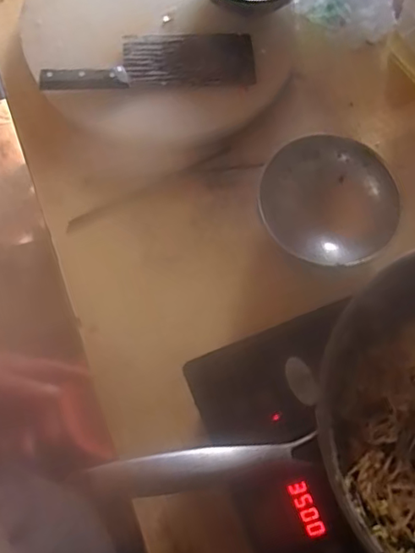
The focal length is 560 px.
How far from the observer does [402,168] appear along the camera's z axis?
784 mm

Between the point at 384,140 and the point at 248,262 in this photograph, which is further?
the point at 384,140

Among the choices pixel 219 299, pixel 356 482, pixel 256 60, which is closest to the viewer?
pixel 356 482

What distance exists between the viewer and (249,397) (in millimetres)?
572

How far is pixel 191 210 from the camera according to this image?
72.6 cm

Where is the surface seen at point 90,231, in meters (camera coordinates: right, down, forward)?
(-0.152, -0.059, 0.722)

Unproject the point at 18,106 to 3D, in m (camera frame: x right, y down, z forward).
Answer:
(-0.265, -0.237, 0.759)

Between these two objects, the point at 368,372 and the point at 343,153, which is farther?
the point at 343,153

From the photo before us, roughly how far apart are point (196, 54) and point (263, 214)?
0.24m

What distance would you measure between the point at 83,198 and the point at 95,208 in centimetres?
2.0

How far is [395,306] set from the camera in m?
0.56

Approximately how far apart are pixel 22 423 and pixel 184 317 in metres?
0.23

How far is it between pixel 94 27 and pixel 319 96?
33.3cm

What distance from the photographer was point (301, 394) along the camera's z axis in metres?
0.57

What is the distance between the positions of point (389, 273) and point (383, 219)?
207 mm

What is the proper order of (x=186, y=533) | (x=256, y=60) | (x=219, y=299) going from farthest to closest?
(x=256, y=60) > (x=219, y=299) > (x=186, y=533)

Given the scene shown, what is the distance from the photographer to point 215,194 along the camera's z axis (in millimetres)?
730

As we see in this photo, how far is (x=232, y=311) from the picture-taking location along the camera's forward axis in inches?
26.88

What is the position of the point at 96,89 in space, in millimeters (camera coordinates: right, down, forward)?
(-148, -250, 729)

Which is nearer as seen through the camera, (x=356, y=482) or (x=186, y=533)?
(x=356, y=482)

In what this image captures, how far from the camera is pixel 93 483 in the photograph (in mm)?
452

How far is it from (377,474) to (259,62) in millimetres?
540

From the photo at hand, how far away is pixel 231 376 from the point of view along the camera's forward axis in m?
0.58
